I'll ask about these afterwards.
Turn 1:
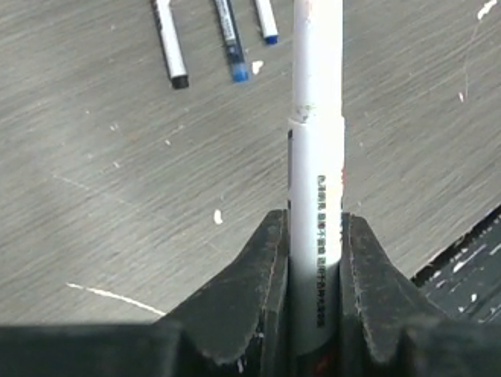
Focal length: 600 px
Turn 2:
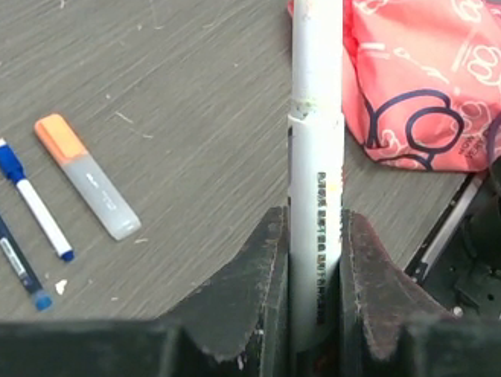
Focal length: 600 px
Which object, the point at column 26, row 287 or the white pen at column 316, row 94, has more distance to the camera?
The point at column 26, row 287.

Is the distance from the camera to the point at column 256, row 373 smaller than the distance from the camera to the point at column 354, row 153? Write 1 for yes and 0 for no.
1

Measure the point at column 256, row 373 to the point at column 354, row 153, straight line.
49.3 centimeters.

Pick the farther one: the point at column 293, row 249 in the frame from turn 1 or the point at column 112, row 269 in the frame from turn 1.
The point at column 112, row 269 in the frame from turn 1.

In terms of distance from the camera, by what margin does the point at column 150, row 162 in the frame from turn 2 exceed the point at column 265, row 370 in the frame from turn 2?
41.7 centimeters.

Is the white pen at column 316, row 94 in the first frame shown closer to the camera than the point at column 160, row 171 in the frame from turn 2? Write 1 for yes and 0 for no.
1

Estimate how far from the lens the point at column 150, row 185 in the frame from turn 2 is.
49.3 centimeters.

